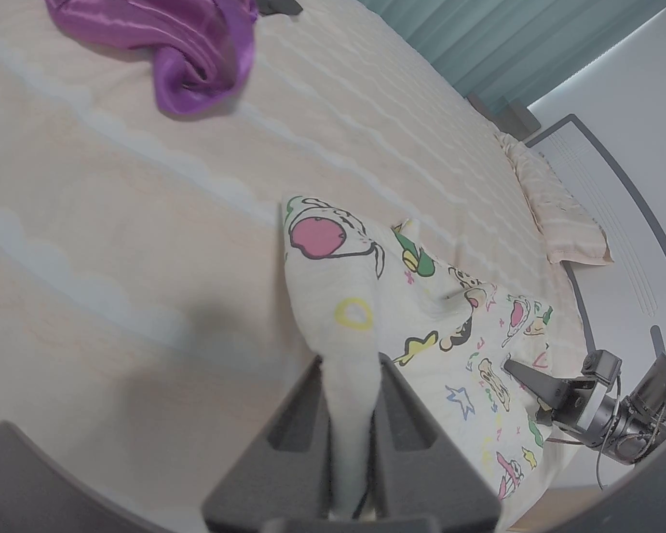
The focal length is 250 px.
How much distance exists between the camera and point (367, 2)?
815 mm

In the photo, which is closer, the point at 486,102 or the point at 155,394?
the point at 155,394

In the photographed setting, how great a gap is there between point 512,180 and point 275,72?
863 millimetres

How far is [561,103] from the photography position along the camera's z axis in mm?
929

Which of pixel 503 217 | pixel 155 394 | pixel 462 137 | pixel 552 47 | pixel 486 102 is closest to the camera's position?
pixel 155 394

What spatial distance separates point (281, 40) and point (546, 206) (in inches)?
36.34

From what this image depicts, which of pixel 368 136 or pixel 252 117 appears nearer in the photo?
pixel 252 117

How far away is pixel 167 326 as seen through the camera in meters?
0.094

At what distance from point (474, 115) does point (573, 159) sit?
597 millimetres

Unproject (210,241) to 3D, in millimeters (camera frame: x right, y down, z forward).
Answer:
(-60, -11, 116)

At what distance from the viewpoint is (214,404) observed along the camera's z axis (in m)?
0.094

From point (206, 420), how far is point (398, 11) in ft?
5.149

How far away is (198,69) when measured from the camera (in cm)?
11.8

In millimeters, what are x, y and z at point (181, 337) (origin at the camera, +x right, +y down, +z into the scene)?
(-63, 31, 96)

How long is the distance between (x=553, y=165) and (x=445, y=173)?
1.214m

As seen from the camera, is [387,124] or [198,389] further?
[387,124]

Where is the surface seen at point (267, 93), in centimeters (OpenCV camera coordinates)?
(-5.7, -13.9, 17.3)

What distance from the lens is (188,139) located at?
4.85 inches

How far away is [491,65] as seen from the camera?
3.306 ft

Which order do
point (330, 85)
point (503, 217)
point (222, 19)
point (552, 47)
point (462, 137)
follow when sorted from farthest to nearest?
point (552, 47), point (462, 137), point (503, 217), point (330, 85), point (222, 19)

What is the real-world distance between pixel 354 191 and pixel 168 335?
15.6 cm

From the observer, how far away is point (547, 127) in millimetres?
999

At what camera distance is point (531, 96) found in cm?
110.1
